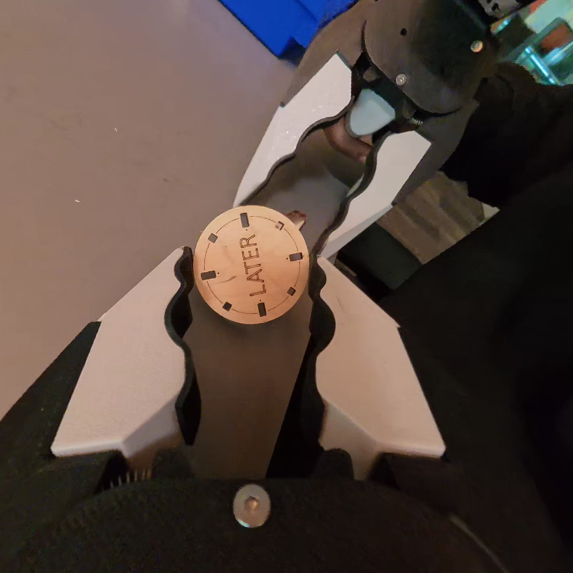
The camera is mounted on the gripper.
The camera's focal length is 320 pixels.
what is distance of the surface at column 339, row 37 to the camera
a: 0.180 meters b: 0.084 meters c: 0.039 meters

a

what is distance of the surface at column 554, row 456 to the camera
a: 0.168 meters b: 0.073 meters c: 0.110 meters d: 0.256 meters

a

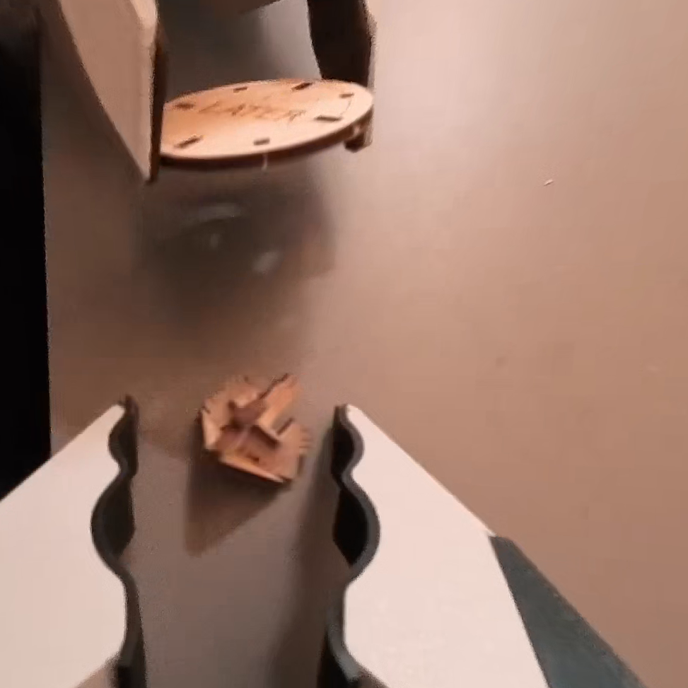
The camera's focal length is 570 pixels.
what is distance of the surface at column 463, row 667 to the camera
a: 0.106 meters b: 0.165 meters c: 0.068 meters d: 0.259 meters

c

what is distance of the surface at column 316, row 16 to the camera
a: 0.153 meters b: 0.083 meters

a

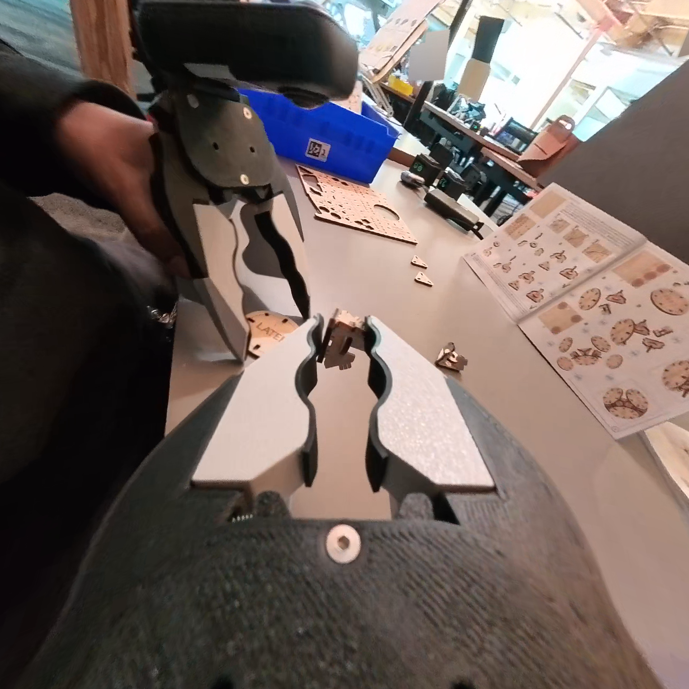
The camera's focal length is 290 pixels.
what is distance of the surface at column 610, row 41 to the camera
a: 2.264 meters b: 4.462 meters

b

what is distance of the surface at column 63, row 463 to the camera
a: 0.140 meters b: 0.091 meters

a

